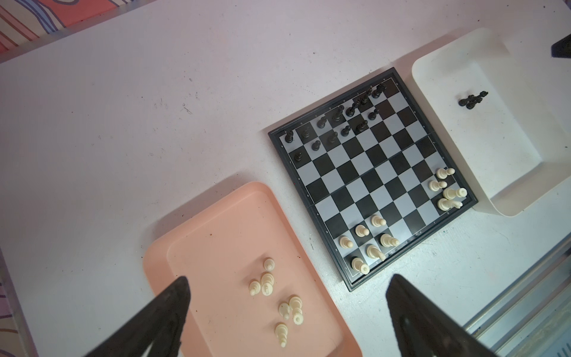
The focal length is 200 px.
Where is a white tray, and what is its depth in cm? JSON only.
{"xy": [506, 142], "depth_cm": 36.0}
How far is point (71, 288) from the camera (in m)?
0.278
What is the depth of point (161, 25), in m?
0.356
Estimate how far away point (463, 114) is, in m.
0.362
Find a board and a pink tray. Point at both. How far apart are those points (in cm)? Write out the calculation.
Board: at (369, 171), depth: about 31.3 cm
Pink tray: at (217, 249), depth: about 29.6 cm
Gap in the image plane: about 25.7 cm
Depth gap = 31.3 - 29.6 = 1.7 cm
Total distance = sqrt(gap in the image plane^2 + depth gap^2) = sqrt(25.7^2 + 1.7^2) = 25.8 cm
